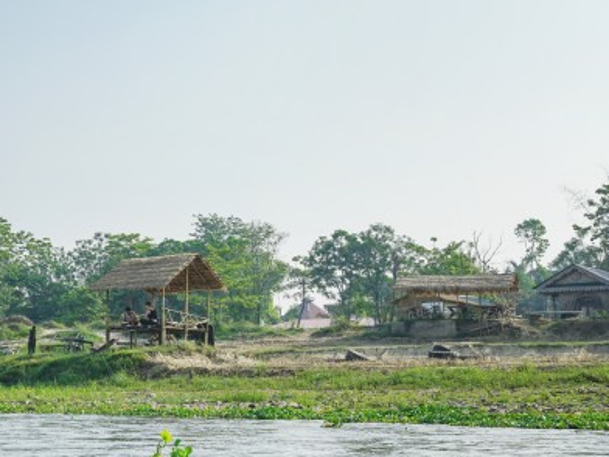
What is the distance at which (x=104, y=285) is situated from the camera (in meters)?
40.3

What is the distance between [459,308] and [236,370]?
88.8 ft

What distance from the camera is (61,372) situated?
3456 cm

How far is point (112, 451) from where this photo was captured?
15737 millimetres

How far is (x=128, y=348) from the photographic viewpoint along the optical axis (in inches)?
1434

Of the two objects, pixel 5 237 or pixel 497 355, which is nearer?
pixel 497 355

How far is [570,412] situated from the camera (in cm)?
2042

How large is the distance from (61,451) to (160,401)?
1069 centimetres

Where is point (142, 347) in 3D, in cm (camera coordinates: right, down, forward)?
(-615, 452, 3672)

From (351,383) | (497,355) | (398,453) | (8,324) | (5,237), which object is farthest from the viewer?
(5,237)

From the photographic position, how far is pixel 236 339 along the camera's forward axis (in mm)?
66345

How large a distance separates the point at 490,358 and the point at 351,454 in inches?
858

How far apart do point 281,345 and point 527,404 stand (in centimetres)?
3193

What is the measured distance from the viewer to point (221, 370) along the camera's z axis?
111ft

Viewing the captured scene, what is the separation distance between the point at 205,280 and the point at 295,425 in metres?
21.5

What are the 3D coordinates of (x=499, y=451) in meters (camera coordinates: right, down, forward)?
(2.95, 3.43, 15.55)

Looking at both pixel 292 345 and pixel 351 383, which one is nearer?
pixel 351 383

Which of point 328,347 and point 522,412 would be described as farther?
point 328,347

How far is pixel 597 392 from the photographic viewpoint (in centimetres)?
2367

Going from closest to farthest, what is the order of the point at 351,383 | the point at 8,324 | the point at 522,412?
the point at 522,412 → the point at 351,383 → the point at 8,324

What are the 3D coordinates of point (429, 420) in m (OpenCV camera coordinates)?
(2.51, 3.93, 20.53)

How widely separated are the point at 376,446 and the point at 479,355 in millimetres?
22060

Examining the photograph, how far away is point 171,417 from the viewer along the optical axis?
22731mm
